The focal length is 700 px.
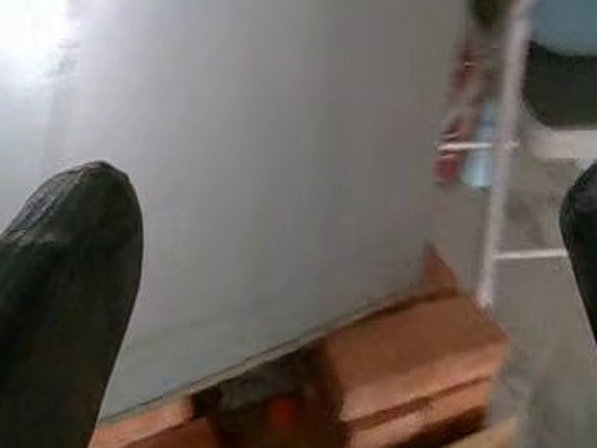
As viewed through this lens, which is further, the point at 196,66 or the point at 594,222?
the point at 196,66

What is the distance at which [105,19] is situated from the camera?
433 mm

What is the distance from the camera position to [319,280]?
703mm

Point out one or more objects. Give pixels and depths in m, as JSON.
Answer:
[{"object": "bricks", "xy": [404, 375], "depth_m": 0.756}]

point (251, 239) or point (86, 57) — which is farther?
point (251, 239)

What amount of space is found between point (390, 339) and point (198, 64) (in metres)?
0.42

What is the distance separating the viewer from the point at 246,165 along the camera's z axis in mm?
557

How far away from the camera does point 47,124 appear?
1.500 feet

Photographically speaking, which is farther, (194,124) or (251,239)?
(251,239)

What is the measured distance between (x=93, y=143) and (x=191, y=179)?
0.281 ft

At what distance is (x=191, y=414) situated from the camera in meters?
0.84

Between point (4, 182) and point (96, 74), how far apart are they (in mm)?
98

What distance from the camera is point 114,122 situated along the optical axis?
1.570 ft

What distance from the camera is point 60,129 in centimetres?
46.4

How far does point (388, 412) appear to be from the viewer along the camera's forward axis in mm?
780

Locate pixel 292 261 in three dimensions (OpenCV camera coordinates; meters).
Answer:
(-0.006, 0.035, 0.663)

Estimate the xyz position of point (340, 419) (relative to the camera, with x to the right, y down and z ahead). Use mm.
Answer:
(46, 211, 768)

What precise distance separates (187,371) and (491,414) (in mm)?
412
